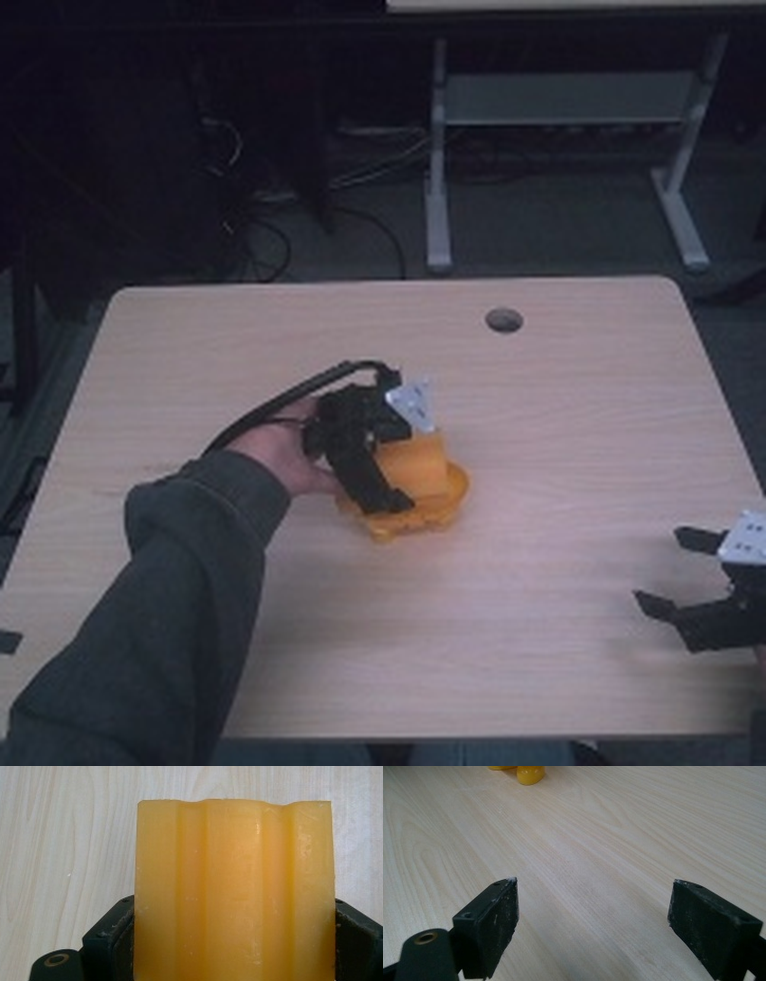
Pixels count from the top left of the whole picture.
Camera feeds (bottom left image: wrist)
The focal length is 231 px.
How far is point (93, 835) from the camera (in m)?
0.216
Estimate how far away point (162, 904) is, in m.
0.077
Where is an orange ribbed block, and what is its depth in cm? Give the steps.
Location: (233, 909)
Edge pixels: (134, 909), (334, 909)
Span in pixels = 334 - 134 = 200 px
Real span: about 6.7 cm
Depth = focal length * real span / span in pixels = 231 * 6.7 / 200 = 7.7 cm
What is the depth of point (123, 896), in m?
0.204
